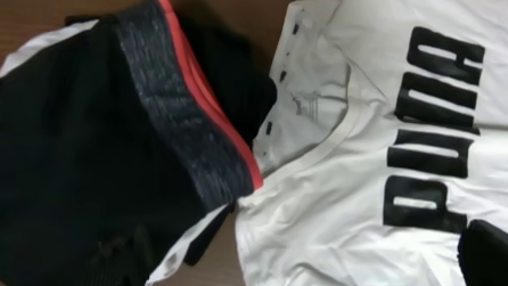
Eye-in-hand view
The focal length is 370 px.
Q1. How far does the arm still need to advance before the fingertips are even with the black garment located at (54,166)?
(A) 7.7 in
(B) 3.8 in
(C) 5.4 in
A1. (C)

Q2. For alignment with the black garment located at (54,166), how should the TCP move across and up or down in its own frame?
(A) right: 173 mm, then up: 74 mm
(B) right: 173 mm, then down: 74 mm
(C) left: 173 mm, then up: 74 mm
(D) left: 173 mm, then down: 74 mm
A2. (D)

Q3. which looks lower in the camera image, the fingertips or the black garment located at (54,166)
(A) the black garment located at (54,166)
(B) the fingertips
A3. (B)

